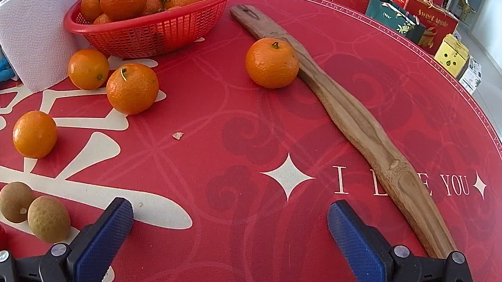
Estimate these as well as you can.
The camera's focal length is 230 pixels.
open gripper how much for the lone orange (inches)? Number only.
1.5
What's the depth to the lone orange (inches)? Number only.
5.8
For the log: distance between the lone orange seen at (x=271, y=62) and the wooden stick seen at (x=352, y=117) (inches)? Number only.
2.6
